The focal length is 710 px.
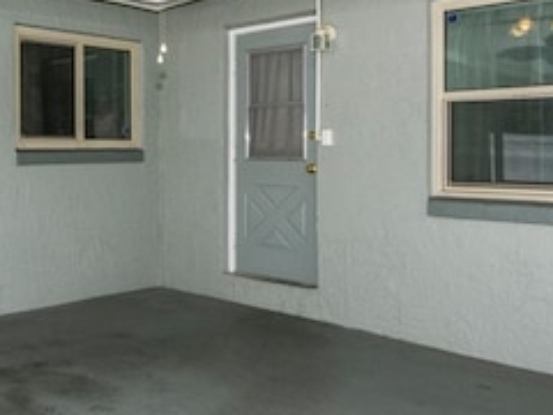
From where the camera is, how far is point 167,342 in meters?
4.75

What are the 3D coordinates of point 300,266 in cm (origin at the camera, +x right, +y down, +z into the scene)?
(14, 44, 567)

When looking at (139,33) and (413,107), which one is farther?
(139,33)

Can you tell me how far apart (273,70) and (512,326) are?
2.50 m

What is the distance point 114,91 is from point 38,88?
84 centimetres

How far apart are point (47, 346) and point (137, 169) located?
83.4 inches

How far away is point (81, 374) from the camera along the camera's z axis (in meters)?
4.00

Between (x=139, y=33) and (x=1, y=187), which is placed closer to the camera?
(x=1, y=187)

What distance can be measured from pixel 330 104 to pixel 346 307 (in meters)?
1.46

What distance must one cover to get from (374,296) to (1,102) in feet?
9.92

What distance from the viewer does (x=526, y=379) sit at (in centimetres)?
446

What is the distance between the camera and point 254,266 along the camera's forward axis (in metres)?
5.96

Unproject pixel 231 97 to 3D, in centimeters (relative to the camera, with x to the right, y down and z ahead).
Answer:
(-40, -92, 595)

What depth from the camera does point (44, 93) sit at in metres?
5.40

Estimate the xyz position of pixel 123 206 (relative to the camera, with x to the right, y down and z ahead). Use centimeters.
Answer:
(-134, -1, 602)

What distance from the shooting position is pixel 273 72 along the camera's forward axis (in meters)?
5.75

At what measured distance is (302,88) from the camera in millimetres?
5554

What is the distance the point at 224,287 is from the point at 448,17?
2.69 metres

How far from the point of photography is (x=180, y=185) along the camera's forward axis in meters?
6.25

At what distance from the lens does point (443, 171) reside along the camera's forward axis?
4.91m
